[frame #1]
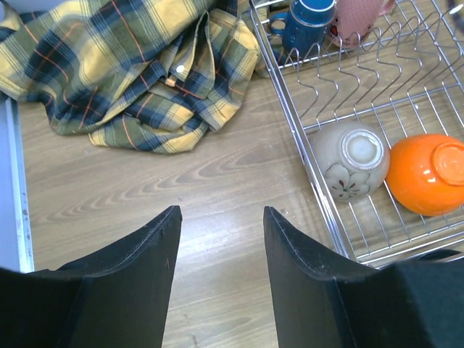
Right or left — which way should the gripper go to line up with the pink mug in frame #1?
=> Right.
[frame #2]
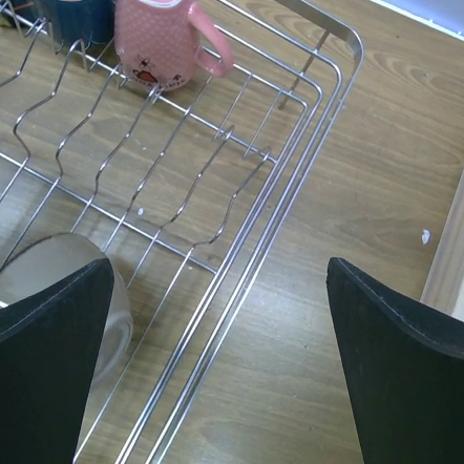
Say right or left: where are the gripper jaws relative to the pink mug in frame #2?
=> Right.
